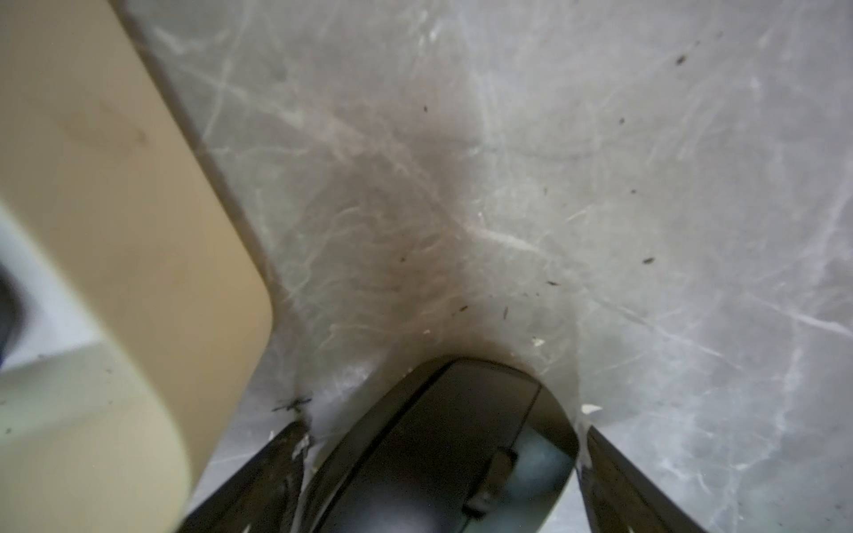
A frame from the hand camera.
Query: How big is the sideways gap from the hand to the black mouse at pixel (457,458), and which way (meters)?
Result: right: 0.006
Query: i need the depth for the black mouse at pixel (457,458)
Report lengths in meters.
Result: 0.074
